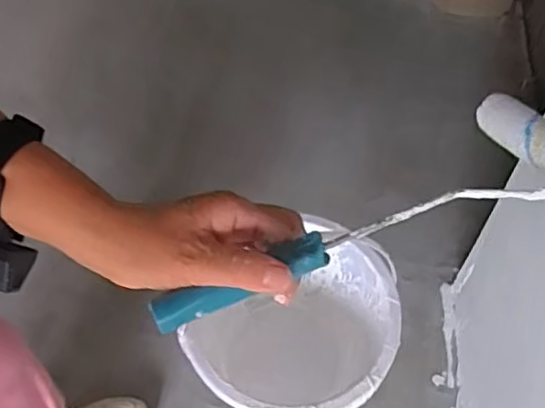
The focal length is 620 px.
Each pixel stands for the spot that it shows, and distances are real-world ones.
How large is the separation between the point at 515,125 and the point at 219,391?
28.7 centimetres

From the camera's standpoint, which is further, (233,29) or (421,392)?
(233,29)

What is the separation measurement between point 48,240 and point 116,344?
815 millimetres

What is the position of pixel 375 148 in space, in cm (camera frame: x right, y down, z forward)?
(25.0, -13.5, 152.0)

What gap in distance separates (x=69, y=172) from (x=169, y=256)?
0.086 metres

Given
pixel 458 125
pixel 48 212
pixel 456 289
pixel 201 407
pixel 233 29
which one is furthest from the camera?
pixel 233 29

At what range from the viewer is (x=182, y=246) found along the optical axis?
14.28 inches

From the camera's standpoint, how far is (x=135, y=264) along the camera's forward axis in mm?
365

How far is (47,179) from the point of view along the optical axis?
376mm

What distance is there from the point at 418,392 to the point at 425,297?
194 millimetres

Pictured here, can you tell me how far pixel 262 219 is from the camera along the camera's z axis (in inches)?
15.36

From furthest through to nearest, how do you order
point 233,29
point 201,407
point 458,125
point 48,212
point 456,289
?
point 233,29 > point 458,125 > point 456,289 > point 201,407 > point 48,212

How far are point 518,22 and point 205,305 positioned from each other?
4.787ft

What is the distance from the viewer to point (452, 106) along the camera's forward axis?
4.721 ft

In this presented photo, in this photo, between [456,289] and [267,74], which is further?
[267,74]

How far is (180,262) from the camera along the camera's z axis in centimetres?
36.1

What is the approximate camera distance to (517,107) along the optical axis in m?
0.433

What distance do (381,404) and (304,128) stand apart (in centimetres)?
77.5

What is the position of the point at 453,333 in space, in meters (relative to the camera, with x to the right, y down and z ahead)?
(0.345, 0.247, 1.184)

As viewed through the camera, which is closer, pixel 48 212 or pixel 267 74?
pixel 48 212

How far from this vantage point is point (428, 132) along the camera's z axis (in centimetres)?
145.9

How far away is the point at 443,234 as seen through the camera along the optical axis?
4.266ft

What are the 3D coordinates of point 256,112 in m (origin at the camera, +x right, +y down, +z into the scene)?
(-0.050, -0.296, 2.009)
